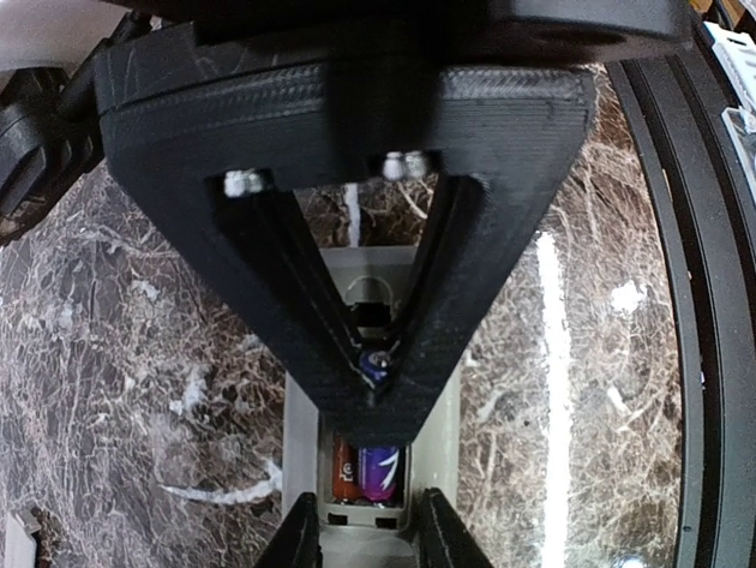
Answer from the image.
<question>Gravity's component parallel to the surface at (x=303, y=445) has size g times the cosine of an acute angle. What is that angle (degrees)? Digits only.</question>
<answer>61</answer>
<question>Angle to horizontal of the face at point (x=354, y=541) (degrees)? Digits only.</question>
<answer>5</answer>
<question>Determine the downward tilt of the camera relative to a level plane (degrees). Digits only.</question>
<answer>72</answer>
